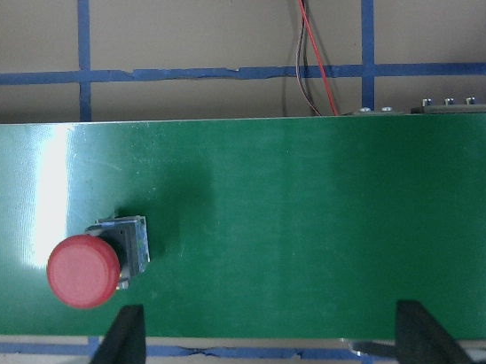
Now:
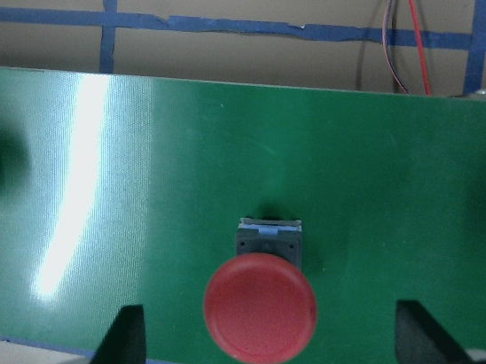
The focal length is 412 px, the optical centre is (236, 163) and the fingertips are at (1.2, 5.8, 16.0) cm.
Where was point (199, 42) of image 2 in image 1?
[159, 88]
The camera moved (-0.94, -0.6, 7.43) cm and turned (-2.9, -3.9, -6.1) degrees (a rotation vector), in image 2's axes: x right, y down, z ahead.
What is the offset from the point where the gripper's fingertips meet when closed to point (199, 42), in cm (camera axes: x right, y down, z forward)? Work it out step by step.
In image 1: (159, 88)
Lens distortion: small
With the camera's turn undone = (159, 88) rotated by (2.9, 3.9, 6.1) degrees = (196, 61)
Parallax in y = 61 - 42 = 19 px
Pixels from centre = 61 - 163 = -102 px
Depth = (focal length * move down - pixels from centre * move ahead) / parallax = (412 * (-0.6) - (-102) * 7.43) / 19 = (-247.2 - (-757.86)) / 19 = 510.66 / 19 = 26.9 cm
Right of the camera = (x - centre x) * depth / focal length = (199 - 236) * 26.9 / 412 = -2.4 cm
Down from the camera = (y - centre y) * depth / focal length = (42 - 163) * 26.9 / 412 = -7.9 cm
Offset = (right, down, depth) - fingertips = (-2.4, -7.9, 26.9) - (1.2, 5.8, 16.0) = (-3.6, -13.7, 10.9) cm
Between the fingers? no
